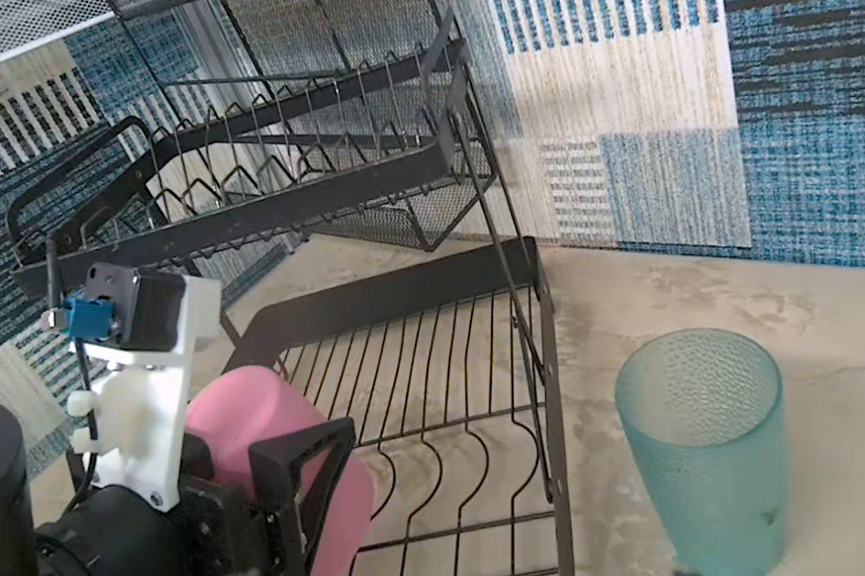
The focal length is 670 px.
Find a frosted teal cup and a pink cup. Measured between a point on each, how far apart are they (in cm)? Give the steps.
Frosted teal cup: pixel (702, 384), depth ≈ 37.0 cm
Pink cup: pixel (246, 409), depth ≈ 34.4 cm
Gap across the image ≈ 24.3 cm
Depth gap = 37.0 - 34.4 = 2.6 cm
Straight-line distance = √(gap across the image² + depth gap²) = √(24.3² + 2.6²) = 24.4 cm
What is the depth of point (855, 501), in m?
0.38
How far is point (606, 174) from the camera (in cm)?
65.9
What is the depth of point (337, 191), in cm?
34.6
